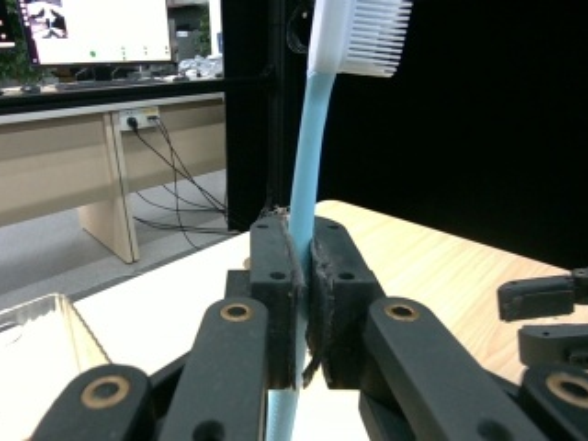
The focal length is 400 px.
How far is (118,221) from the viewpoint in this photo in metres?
1.67

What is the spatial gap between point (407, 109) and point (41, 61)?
141.5cm

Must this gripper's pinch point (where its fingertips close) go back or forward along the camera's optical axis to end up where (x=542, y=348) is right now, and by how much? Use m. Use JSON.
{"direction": "forward", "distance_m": 0.094}

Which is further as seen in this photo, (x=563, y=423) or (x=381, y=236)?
(x=381, y=236)

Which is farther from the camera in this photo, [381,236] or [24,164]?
[24,164]

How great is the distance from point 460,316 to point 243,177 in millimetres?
1218

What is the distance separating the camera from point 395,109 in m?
1.21

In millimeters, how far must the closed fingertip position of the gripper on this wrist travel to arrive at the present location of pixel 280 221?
9

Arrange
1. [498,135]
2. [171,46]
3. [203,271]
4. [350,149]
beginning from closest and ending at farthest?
[203,271] < [498,135] < [350,149] < [171,46]

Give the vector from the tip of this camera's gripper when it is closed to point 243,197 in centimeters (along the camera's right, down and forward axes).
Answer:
(-20.6, -10.0, 148.1)

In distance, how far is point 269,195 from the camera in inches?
62.26

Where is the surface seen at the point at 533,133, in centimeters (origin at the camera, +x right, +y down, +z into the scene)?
(56.8, -20.8, 99.2)

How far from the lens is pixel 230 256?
0.52m

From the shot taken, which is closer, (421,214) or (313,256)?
(313,256)

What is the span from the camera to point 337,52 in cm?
8.4

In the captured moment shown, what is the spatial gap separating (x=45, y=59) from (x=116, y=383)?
1889 mm

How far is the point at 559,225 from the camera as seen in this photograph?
101.5 cm

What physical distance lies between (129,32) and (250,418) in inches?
78.33

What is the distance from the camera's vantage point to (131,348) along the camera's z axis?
0.36m

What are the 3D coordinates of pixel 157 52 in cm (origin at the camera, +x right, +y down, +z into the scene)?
(-63.6, -78.0, 180.2)

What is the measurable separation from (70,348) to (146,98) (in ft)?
3.21

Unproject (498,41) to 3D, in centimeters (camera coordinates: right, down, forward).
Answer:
(48.5, -42.7, 98.5)

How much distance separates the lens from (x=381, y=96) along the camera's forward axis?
1.23 meters

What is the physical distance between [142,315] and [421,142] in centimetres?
100.1

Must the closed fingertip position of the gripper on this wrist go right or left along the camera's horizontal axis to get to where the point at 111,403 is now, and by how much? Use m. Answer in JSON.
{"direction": "left", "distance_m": 0.025}

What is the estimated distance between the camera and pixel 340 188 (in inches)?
57.04

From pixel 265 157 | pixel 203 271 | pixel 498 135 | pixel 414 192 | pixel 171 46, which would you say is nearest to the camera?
pixel 203 271
